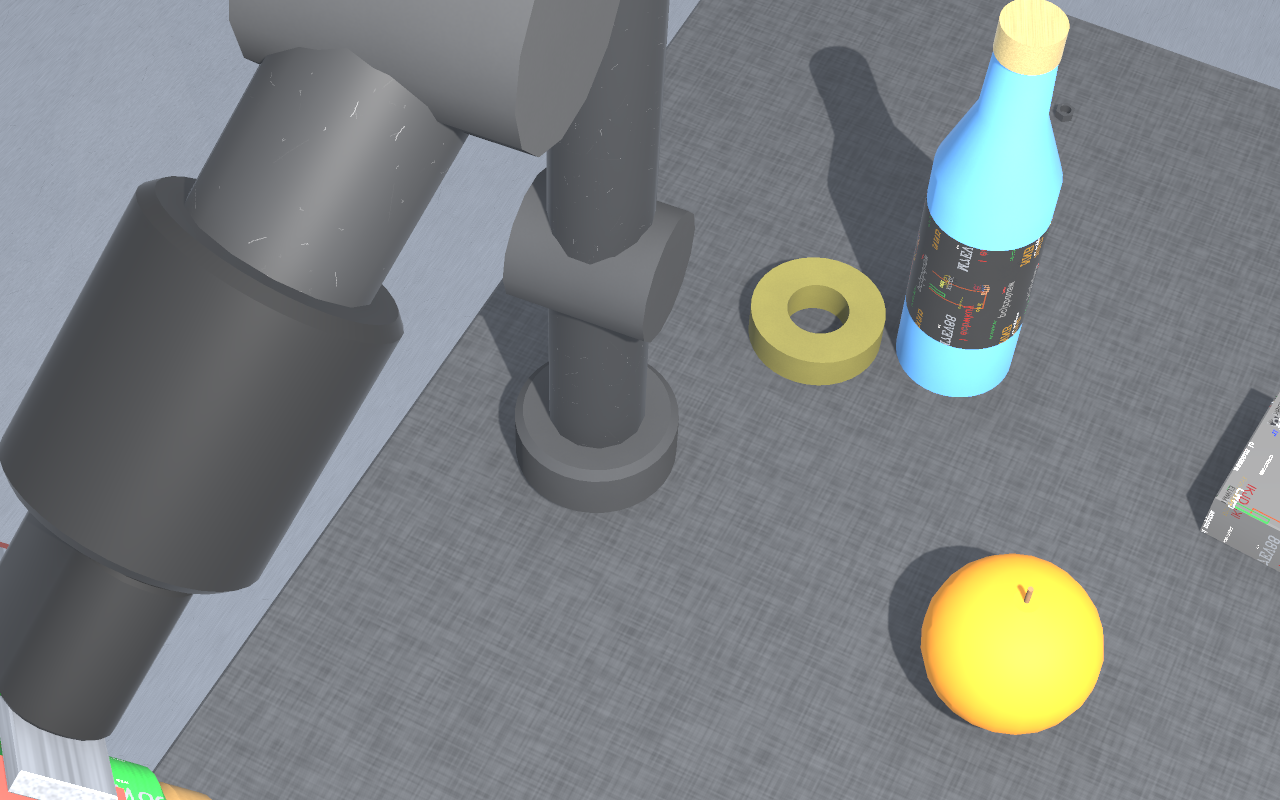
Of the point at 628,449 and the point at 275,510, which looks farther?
the point at 628,449

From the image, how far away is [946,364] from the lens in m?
1.037

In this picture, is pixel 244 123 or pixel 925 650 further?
pixel 925 650

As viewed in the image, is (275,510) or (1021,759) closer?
(275,510)

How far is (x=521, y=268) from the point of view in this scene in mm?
891

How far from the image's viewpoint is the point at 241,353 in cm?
43.4

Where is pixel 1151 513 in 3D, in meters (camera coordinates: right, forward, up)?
(0.251, 1.018, -0.056)

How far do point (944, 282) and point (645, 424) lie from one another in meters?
0.159

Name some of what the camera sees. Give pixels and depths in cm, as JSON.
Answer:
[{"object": "nut", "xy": [1064, 108], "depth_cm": 117.6}, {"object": "bottle", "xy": [987, 214], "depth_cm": 94.5}]

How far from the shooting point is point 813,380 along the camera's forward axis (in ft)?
3.463

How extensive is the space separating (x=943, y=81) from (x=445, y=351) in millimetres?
1013

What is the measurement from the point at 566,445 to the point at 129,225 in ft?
1.817

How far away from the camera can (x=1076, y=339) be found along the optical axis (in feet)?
3.547

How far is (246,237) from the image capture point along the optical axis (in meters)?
0.437

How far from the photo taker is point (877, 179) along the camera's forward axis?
114.4 centimetres

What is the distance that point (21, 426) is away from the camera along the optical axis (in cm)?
45.6

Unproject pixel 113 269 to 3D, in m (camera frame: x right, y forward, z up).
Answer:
(-0.113, 0.443, 0.028)

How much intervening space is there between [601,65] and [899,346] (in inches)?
12.90
